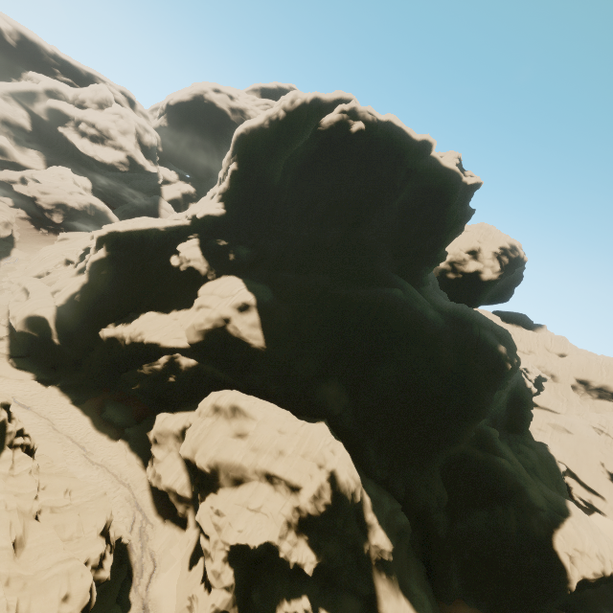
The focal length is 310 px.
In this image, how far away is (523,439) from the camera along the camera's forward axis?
47656 millimetres

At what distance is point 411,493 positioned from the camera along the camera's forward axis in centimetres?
3291

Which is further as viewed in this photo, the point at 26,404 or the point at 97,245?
the point at 97,245

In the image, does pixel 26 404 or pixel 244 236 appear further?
pixel 244 236

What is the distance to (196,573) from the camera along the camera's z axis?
19.7 m

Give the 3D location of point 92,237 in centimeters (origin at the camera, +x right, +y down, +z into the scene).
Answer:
(-3134, -1017, 4488)

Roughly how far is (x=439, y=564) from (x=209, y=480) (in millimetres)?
26591

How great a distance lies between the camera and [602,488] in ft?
186

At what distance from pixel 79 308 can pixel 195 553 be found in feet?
93.7

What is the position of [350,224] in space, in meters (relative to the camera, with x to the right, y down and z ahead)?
(5.48, -10.30, 38.53)

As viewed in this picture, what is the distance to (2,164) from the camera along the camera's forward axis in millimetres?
67375

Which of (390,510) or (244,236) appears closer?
(390,510)

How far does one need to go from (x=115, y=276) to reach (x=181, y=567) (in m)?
28.6

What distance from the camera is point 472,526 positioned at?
32031 mm

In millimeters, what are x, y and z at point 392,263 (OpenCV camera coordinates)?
(12429, -6180, 44438)

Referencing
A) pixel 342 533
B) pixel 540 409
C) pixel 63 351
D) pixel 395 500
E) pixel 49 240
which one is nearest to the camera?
pixel 342 533

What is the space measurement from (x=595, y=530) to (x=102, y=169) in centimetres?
11147

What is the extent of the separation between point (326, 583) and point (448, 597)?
16297 mm

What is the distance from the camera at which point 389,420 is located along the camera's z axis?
32.8 metres

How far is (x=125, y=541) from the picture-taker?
19453 millimetres

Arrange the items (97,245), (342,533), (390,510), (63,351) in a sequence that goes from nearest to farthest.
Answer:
(342,533)
(390,510)
(63,351)
(97,245)

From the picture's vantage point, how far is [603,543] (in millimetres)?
30812

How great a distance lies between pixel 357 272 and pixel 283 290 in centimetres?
1108
